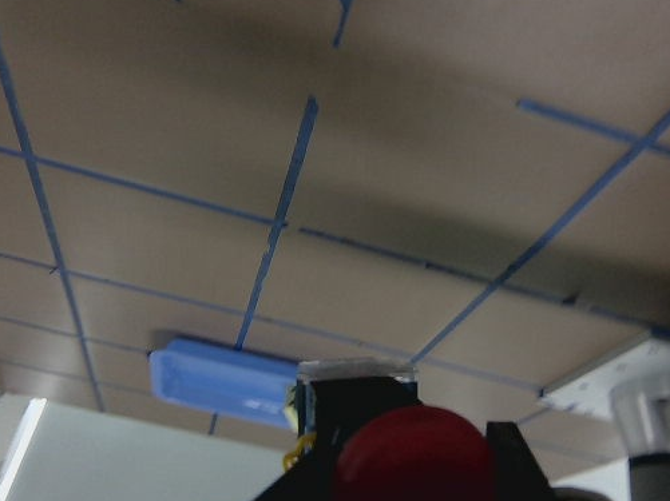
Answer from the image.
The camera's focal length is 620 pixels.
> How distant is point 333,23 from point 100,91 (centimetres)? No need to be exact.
~21 cm.
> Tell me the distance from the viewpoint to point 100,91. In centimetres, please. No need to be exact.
~49 cm.
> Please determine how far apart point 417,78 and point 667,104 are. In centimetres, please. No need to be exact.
~17 cm.
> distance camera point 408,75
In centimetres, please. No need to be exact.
~43 cm.
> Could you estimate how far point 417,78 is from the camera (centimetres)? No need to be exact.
~43 cm.
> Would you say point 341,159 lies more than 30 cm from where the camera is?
Yes.
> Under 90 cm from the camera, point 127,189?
Yes.
